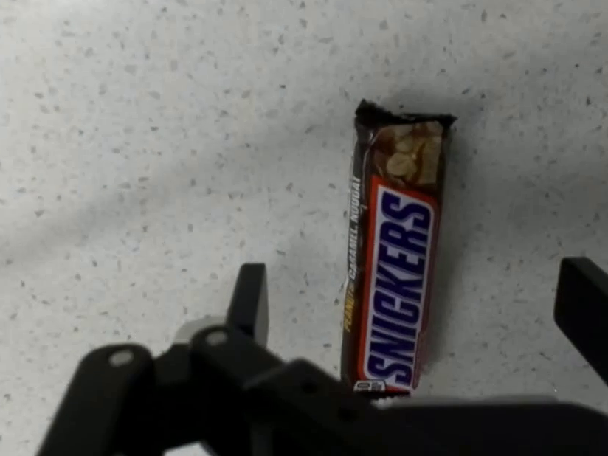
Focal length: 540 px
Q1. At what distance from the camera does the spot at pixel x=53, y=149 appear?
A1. approximately 19.1 centimeters

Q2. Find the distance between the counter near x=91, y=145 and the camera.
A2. approximately 19.1 centimeters

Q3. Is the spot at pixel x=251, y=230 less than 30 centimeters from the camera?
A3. yes

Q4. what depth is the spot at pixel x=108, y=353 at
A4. approximately 10.9 centimeters

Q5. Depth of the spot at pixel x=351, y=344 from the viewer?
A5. approximately 20.1 centimeters

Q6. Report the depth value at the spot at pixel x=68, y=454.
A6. approximately 8.2 centimeters

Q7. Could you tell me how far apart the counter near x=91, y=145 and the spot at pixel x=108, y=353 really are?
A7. approximately 10.5 centimeters

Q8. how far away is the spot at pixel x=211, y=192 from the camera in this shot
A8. approximately 19.8 centimeters

